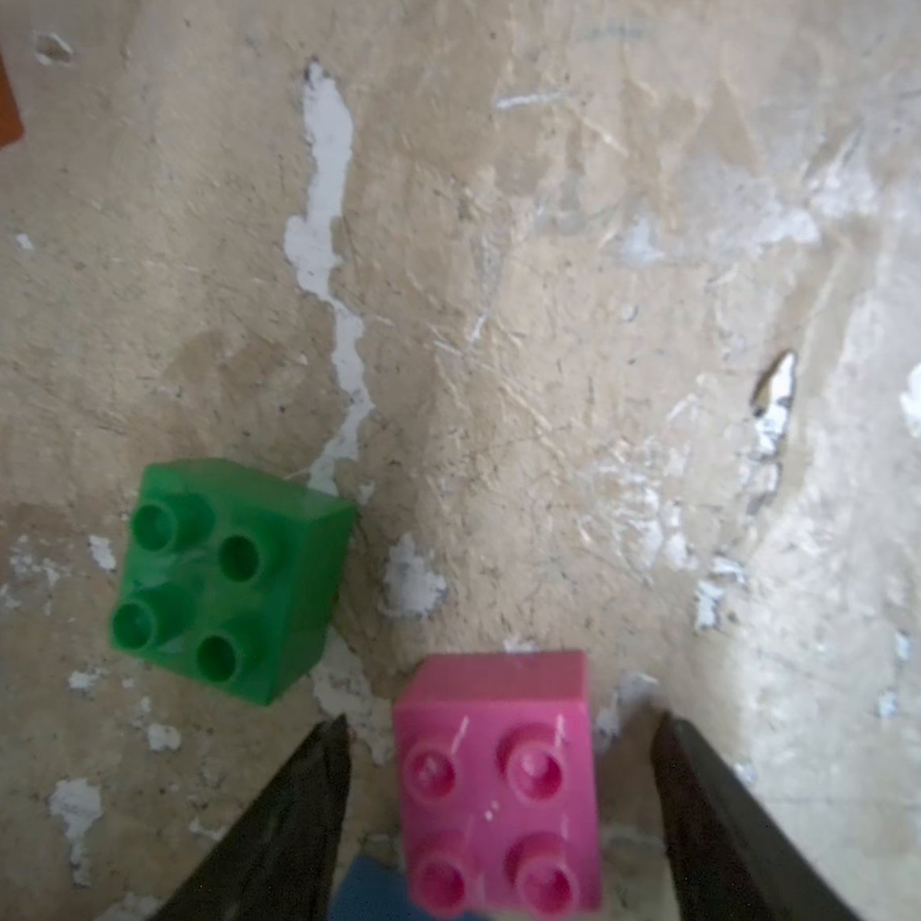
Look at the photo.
Vertically, in the gripper's view, how far is the blue brick @ [365, 896] from the jaws' center line?
down by 28 mm
What up/down adjustment of the end effector, in its own frame, centers it on the green brick @ [229, 576]?
up by 31 mm
What lateral offset do the fingertips have to make up to be aligned with the blue brick @ [365, 896]?
left by 27 mm
Would the gripper have to move left or right to meet the green brick @ [229, 576]?
left
The gripper tips — how far from the pink lego brick @ [500, 780]?
around 13 mm
